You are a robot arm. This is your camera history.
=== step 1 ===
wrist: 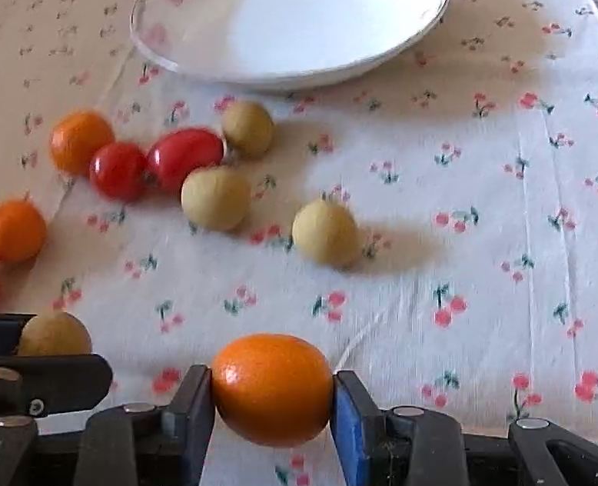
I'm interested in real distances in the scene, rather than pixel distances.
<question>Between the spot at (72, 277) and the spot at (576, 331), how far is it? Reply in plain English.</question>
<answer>About 21.8 cm.</answer>
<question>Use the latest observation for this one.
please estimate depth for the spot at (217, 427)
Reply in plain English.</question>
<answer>About 20.1 cm.</answer>
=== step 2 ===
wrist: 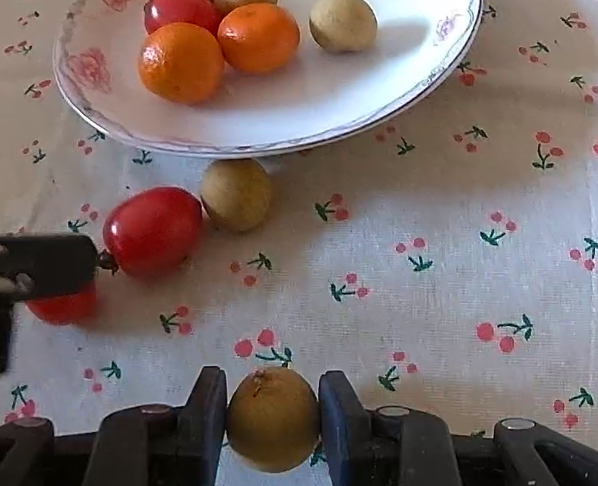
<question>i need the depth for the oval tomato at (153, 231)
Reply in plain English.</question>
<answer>That's 19.4 cm.</answer>
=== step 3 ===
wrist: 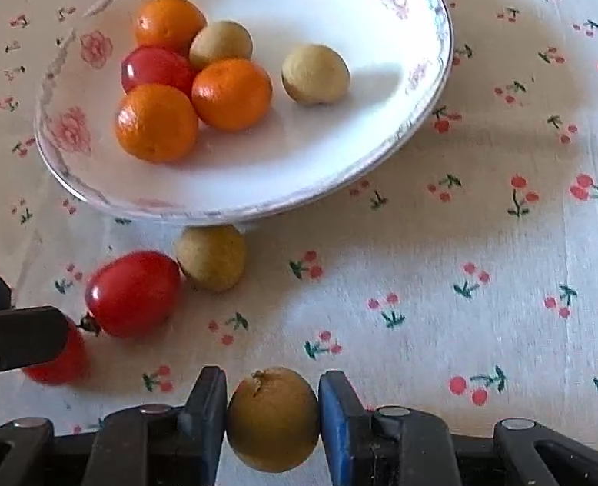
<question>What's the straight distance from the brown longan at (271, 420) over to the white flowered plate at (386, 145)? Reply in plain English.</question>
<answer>approx 10.7 cm</answer>
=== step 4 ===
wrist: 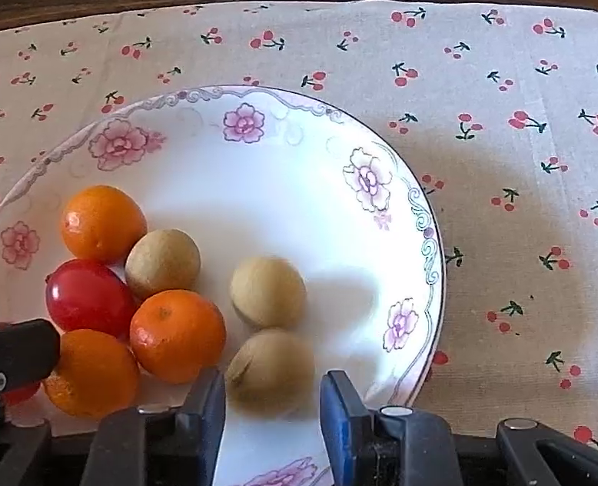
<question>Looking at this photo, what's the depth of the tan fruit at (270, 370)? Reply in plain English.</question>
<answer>That's 18.3 cm.</answer>
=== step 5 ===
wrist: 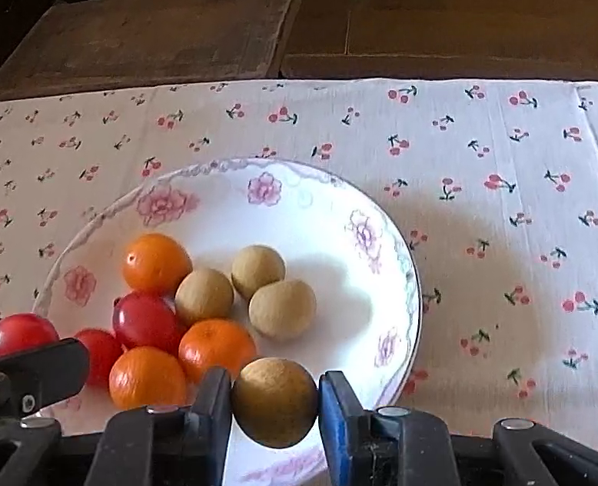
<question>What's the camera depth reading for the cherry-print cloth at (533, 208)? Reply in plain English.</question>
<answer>Roughly 30.7 cm from the viewpoint.</answer>
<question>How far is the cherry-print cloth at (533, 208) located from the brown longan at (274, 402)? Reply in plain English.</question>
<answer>About 23.0 cm.</answer>
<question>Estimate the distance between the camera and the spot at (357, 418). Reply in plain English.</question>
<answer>Looks like 10.9 cm.</answer>
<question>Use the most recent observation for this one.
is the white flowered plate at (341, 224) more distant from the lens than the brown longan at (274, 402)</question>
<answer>Yes</answer>
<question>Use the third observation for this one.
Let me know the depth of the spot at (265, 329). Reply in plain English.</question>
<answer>That's 20.8 cm.</answer>
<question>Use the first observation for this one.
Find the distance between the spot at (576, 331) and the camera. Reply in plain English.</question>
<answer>About 20.8 cm.</answer>
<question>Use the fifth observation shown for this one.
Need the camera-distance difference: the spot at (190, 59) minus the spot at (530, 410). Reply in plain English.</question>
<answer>20.8 cm behind.</answer>
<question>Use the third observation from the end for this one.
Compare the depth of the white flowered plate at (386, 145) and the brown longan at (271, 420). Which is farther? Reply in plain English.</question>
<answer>The white flowered plate is more distant.</answer>
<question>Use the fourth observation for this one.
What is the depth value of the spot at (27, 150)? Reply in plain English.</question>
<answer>Approximately 29.7 cm.</answer>
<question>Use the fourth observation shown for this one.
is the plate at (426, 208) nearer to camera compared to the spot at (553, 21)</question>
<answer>Yes</answer>
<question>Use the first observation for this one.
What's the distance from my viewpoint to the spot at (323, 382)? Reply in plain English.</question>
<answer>About 13.8 cm.</answer>
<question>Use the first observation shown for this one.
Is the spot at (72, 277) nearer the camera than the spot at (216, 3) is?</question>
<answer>Yes</answer>
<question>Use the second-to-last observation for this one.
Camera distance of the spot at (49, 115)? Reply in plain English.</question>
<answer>Roughly 31.2 cm.</answer>
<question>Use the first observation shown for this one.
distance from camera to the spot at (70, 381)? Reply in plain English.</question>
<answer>Estimated at 16.6 cm.</answer>
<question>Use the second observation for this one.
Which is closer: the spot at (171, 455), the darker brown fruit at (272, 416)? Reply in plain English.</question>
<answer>The spot at (171, 455) is in front.</answer>
